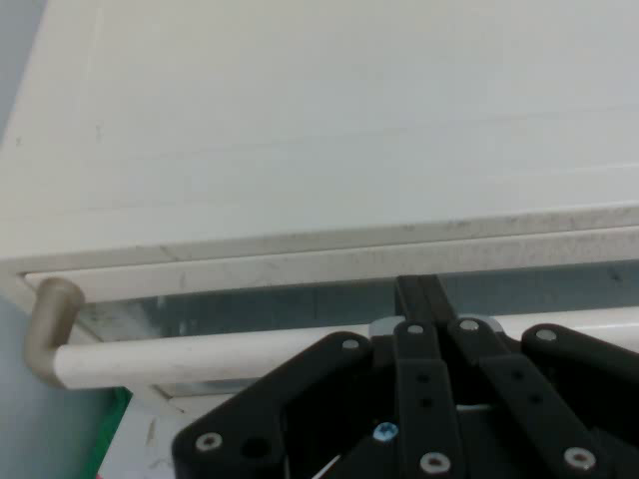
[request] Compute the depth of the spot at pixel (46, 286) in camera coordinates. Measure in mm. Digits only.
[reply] 299
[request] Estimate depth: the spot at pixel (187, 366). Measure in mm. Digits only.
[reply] 272
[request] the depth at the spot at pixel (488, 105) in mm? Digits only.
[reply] 298
